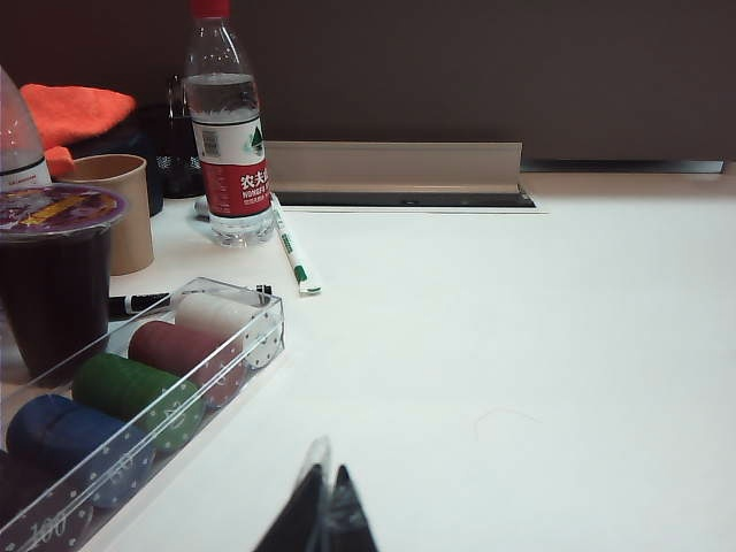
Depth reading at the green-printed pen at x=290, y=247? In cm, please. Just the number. 52.1
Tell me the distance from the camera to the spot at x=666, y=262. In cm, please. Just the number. 50.5
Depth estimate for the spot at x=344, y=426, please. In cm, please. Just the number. 31.4
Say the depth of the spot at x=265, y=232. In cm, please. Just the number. 54.0
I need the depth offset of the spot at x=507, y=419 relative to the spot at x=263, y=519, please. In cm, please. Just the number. 6.1
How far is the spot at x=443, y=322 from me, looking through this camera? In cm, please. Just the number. 41.3
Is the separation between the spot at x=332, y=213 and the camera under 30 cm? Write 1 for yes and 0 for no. 0
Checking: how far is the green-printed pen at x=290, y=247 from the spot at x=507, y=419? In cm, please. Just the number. 28.6
